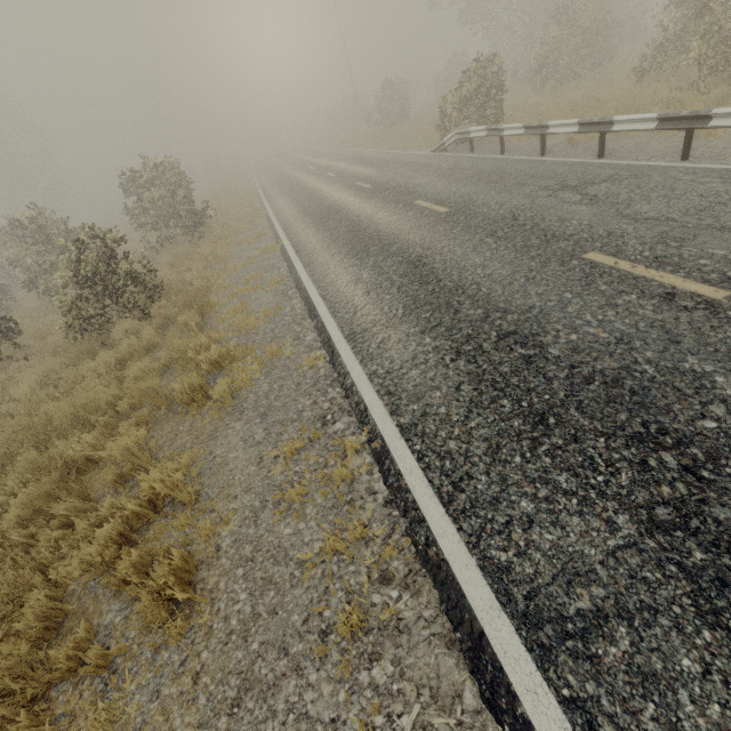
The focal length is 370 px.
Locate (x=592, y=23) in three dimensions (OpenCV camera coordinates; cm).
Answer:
(1091, -1647, 1759)

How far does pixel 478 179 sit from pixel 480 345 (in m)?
7.46

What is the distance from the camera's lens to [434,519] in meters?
2.92

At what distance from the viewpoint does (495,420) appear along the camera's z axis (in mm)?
3430

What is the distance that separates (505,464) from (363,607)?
1.57m

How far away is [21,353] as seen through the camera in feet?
34.4

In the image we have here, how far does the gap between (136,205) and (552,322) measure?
16.8m

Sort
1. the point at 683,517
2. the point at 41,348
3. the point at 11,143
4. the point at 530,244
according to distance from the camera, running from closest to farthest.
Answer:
1. the point at 683,517
2. the point at 530,244
3. the point at 41,348
4. the point at 11,143

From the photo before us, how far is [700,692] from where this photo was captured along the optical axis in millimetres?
1784

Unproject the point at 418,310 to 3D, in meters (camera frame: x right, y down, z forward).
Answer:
(0.79, -0.82, 5.43)

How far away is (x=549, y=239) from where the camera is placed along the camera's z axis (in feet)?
19.1

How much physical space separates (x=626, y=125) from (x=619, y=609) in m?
9.69

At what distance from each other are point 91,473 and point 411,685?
5.31 m

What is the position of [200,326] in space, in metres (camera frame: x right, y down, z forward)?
(-3.63, -0.87, 8.04)

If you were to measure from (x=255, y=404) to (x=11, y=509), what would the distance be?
3082mm

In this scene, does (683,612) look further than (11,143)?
No

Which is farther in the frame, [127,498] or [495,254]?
[495,254]

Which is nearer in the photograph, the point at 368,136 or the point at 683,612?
the point at 683,612

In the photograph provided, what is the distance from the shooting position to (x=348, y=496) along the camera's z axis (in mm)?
3500

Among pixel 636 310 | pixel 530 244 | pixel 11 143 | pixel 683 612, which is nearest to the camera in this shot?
pixel 683 612

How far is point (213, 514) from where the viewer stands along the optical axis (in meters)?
3.86

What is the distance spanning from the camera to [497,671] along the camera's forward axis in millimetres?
2125

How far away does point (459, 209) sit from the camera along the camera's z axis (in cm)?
827
